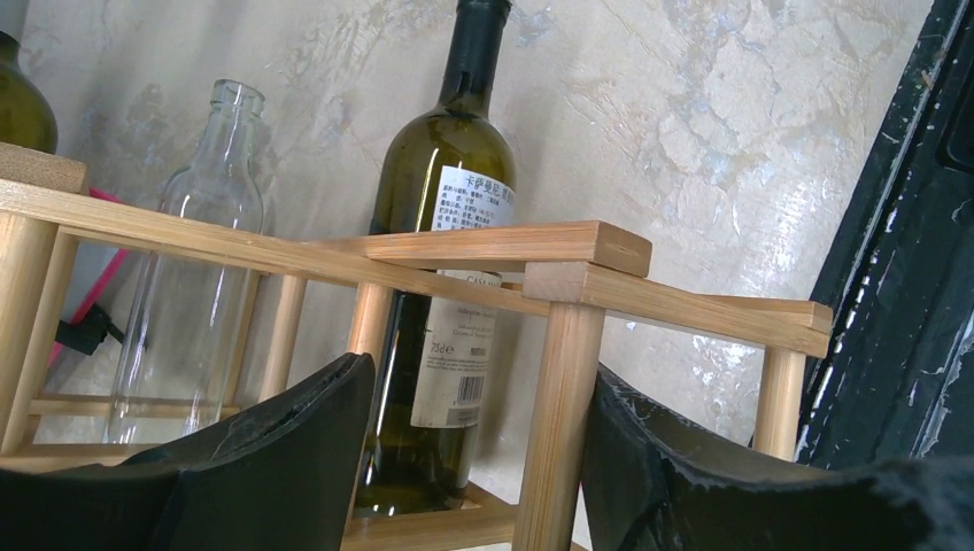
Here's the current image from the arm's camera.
<question>If I'm facing the camera, should I look to my right or left of the olive-green wine bottle at pixel (29, 126) to find the white label at pixel (474, 198)?</question>
<answer>Left.</answer>
<question>To push the white label at pixel (474, 198) toward the olive-green wine bottle at pixel (29, 126), should I put my hand on the left or right side of the white label at pixel (474, 198), as seen from the camera?</question>
<answer>Right.</answer>
